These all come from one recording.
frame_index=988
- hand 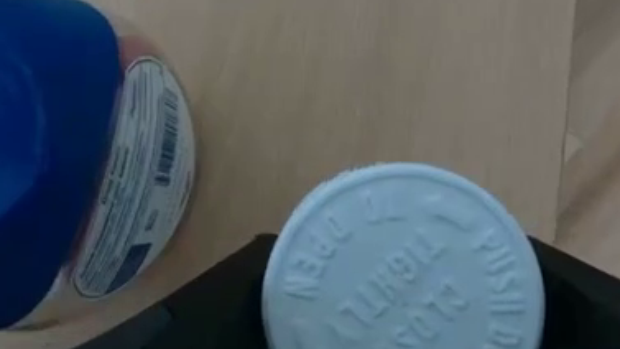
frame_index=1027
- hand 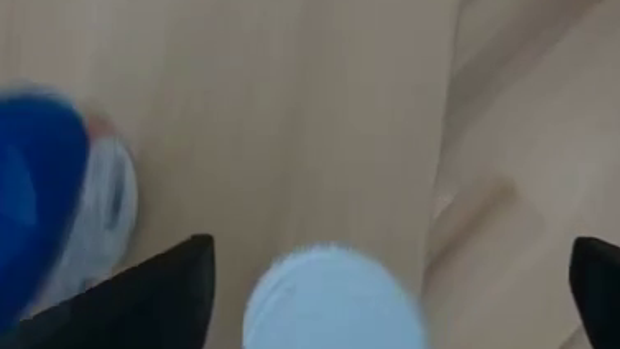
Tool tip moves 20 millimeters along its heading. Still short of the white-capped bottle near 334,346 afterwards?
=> No
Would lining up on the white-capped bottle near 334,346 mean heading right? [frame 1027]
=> No
